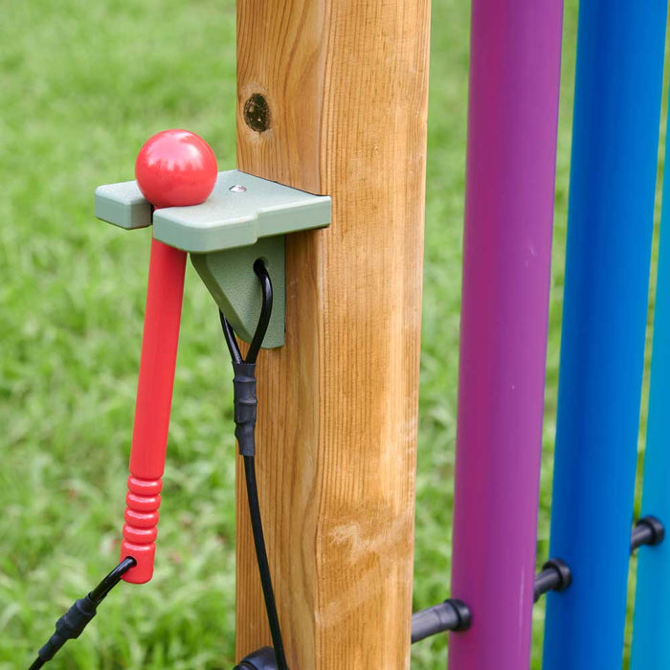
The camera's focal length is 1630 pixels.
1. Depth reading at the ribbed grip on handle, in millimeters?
1051
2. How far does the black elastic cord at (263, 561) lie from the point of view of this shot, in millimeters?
1062
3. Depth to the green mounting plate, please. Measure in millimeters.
967
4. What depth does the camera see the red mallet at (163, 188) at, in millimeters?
986
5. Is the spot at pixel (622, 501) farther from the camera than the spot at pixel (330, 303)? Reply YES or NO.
YES.
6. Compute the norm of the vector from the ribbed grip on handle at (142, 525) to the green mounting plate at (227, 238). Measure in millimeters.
208
